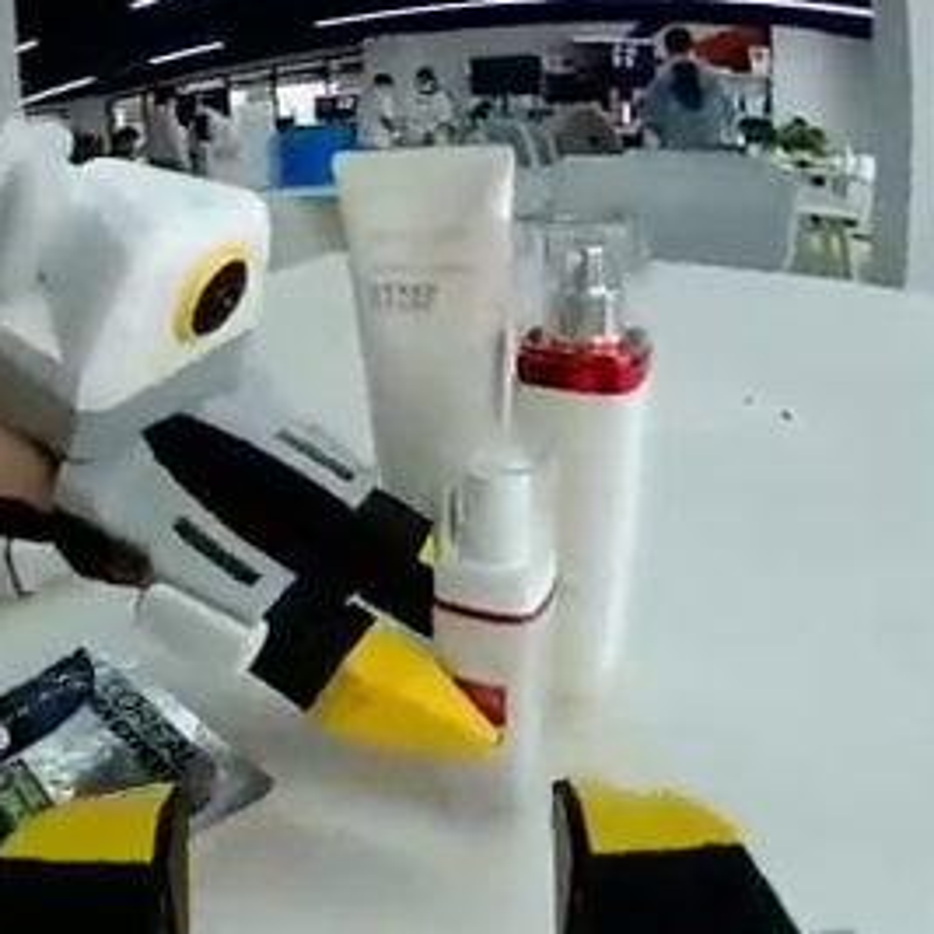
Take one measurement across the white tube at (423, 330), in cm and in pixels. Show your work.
Actual size ≈ 4.9 cm
Edge pixels: (358, 330), (508, 330)
Size in the image = 508 − 358 = 150 px
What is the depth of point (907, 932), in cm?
13.4
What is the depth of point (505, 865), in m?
0.189
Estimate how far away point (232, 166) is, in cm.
288.9
